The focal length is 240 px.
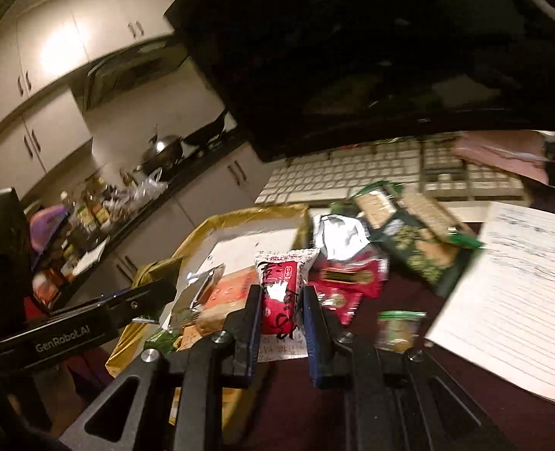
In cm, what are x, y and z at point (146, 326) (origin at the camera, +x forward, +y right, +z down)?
(25.2, -17.1, 12.9)

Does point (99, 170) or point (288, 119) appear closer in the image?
point (288, 119)

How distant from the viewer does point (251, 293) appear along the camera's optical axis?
0.108 metres

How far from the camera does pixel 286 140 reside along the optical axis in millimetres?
446

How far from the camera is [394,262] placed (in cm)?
20.6

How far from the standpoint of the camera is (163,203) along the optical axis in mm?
968

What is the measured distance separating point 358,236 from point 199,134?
1.351m

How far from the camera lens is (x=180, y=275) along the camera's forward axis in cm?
32.2

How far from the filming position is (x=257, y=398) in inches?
6.13

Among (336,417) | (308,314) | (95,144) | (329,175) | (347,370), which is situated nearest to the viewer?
(347,370)

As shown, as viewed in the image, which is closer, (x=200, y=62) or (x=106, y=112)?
(x=200, y=62)

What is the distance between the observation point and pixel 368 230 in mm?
225

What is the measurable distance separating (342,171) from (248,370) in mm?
329

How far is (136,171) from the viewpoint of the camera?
1.108 meters

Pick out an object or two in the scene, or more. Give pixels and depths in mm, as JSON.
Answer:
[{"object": "keyboard", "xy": [362, 171], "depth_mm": 322}, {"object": "tray", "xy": [205, 227], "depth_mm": 376}]

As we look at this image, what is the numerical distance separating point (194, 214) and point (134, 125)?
82.0cm

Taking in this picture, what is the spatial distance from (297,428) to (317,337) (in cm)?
11.4

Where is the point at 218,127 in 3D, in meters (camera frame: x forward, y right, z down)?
(1.370, -0.373, -0.621)
